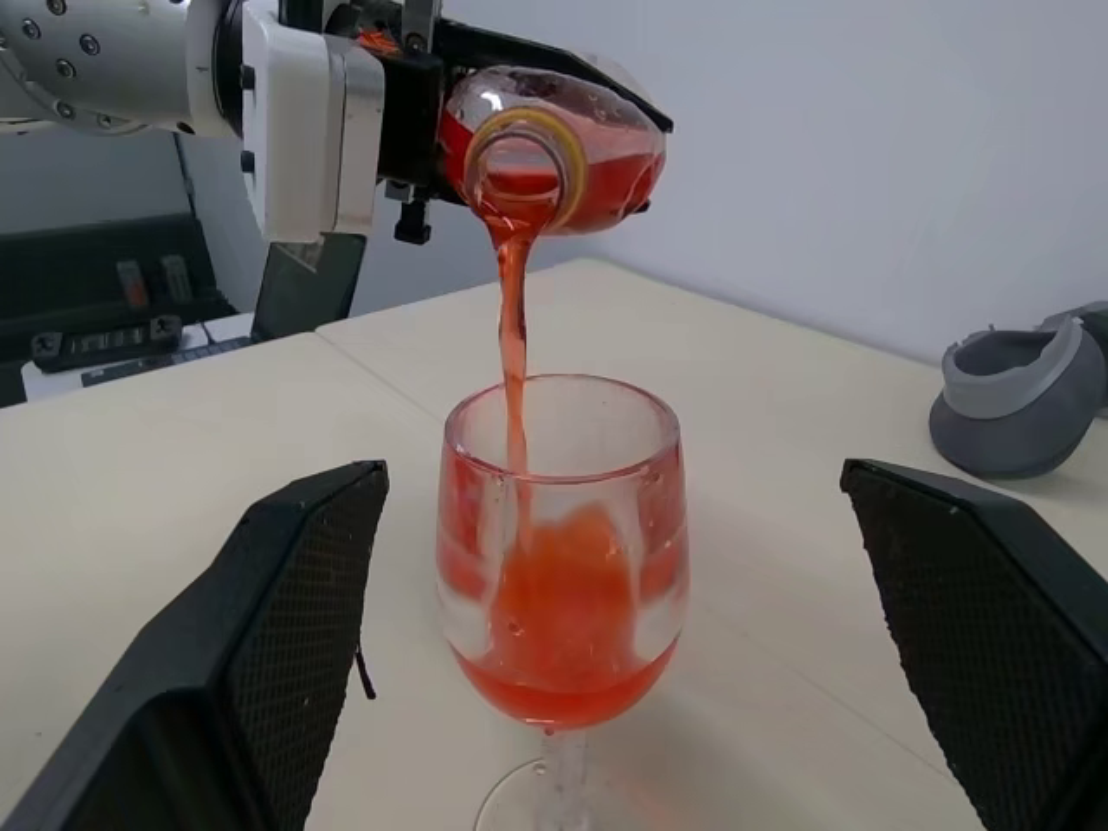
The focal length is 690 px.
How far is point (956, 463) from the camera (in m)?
0.466
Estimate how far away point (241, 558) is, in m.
0.068
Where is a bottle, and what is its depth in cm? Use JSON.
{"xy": [547, 154], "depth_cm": 16.3}
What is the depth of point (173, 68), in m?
0.206
